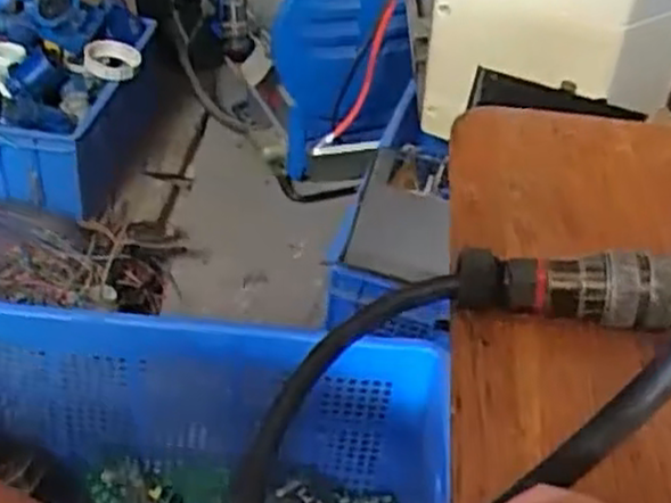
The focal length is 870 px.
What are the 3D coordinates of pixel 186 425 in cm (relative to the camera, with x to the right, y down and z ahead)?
(-17.8, 20.7, 103.4)

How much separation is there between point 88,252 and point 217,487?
1.959ft

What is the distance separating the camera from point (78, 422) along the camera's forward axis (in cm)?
103.0

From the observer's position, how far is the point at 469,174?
0.659 meters

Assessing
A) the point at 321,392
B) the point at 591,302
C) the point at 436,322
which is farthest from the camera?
the point at 436,322

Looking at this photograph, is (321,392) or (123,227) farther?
(123,227)

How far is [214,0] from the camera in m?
1.700

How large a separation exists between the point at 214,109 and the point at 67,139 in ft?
1.685

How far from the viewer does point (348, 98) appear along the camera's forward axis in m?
1.628

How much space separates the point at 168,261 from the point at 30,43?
505mm

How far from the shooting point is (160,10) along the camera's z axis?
1897 millimetres

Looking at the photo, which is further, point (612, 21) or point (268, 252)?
point (268, 252)

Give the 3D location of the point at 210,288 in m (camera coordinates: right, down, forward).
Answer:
(-0.231, 0.068, 1.600)

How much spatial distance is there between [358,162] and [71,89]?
57.0cm

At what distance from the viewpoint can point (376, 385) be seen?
100.4 cm

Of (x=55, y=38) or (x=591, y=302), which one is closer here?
(x=591, y=302)

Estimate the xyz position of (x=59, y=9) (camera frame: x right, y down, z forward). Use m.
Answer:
(-0.533, -0.468, 1.664)

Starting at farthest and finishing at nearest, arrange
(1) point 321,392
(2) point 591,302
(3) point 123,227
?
(3) point 123,227 > (1) point 321,392 > (2) point 591,302

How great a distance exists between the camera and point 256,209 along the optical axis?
177.5 centimetres

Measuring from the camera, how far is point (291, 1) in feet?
5.340

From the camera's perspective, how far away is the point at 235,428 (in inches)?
40.51

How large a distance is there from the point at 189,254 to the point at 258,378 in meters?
0.660

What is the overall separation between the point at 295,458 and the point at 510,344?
559 mm
